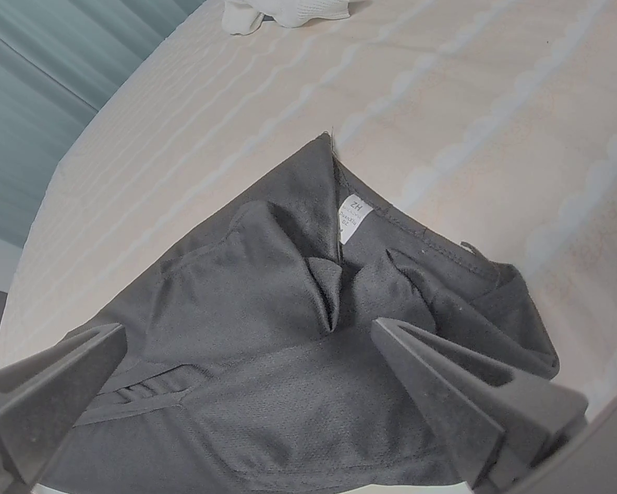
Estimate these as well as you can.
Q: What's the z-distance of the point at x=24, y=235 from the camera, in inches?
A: 59.3 inches.
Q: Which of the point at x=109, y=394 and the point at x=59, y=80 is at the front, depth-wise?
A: The point at x=109, y=394.
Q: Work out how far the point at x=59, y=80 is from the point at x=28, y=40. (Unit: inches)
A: 11.5 inches.
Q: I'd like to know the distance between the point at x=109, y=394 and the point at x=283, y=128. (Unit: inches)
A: 12.7 inches.
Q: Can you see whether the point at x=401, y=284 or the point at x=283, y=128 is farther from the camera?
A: The point at x=283, y=128.
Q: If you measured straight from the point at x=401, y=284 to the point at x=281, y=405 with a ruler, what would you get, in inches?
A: 3.5 inches.
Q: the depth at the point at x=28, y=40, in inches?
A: 24.8 inches.
